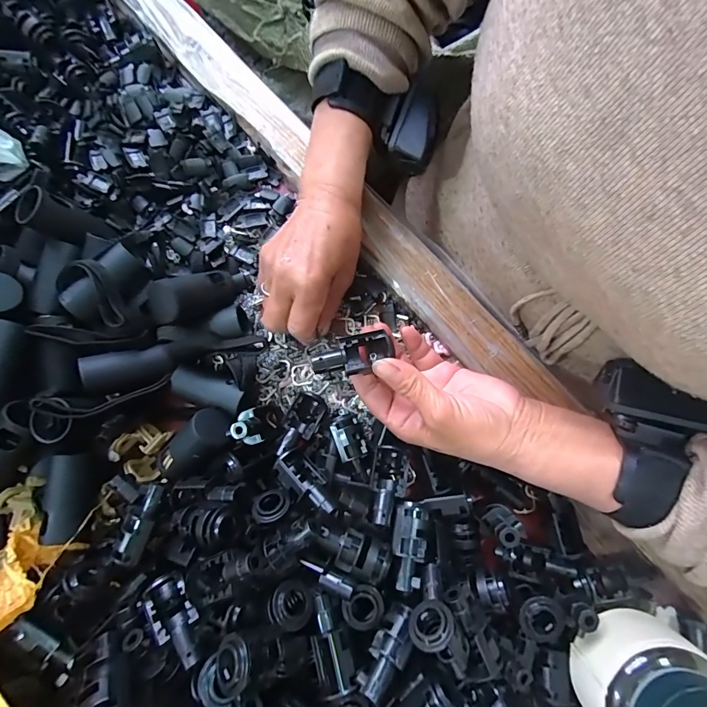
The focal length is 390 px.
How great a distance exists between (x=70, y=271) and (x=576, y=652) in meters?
0.435

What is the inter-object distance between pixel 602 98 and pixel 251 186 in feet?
0.909

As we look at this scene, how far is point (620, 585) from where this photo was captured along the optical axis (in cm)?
28.0

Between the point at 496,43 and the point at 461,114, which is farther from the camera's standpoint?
the point at 461,114

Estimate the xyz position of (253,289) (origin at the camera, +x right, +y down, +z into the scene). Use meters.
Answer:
(-0.086, -0.055, 0.338)

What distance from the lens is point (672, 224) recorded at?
15.2 centimetres

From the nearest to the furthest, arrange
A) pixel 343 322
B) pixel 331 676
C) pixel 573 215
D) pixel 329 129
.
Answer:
1. pixel 573 215
2. pixel 331 676
3. pixel 329 129
4. pixel 343 322

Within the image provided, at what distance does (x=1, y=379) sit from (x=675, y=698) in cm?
45.4

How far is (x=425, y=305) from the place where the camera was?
1.036ft

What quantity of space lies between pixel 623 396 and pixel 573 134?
155mm

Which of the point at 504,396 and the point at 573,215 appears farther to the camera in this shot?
the point at 504,396

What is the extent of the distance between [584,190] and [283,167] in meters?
0.256

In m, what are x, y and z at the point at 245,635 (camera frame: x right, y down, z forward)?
(-0.059, 0.155, 0.215)

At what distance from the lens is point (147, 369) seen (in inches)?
11.84

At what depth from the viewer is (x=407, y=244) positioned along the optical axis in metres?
0.323

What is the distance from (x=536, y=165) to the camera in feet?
0.585

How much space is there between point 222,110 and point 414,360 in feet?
0.945

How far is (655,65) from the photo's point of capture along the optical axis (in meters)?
0.138

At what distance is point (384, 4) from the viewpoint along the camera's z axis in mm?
256

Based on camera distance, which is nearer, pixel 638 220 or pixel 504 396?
pixel 638 220

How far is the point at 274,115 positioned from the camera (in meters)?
0.347

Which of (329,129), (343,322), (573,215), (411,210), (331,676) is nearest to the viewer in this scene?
(573,215)

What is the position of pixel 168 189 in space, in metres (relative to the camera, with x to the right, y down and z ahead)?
(-0.158, -0.140, 0.333)
